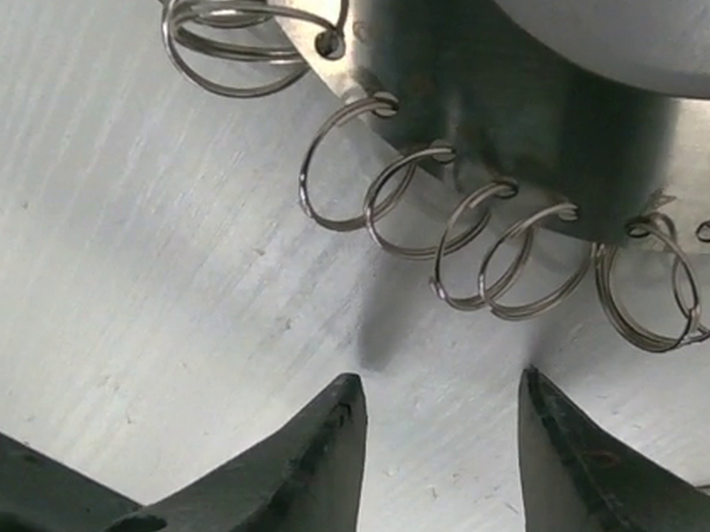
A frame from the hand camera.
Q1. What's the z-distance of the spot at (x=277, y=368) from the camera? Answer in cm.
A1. 16.0

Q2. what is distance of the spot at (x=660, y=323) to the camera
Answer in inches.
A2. 5.1

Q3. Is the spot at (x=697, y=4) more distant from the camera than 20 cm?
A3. No

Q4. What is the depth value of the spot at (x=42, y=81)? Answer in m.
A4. 0.129

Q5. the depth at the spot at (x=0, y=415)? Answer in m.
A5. 0.197

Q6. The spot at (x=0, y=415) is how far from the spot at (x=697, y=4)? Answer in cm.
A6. 18.8

